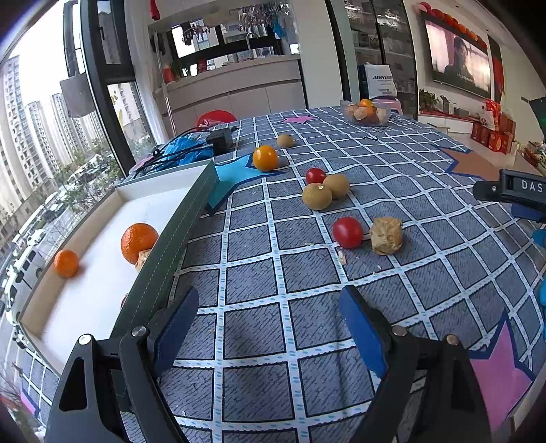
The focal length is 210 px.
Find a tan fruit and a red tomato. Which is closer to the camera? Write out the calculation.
Tan fruit: at (315, 196), depth ≈ 17.9 cm
Red tomato: at (347, 229), depth ≈ 14.2 cm
Depths: 14.2 < 17.9
Closer: red tomato
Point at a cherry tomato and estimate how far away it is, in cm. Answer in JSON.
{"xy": [315, 174], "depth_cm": 21.6}
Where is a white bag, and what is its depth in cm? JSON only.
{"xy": [379, 80], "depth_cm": 119.7}
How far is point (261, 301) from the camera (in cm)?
13.2
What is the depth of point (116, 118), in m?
0.93
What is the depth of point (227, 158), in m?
0.34
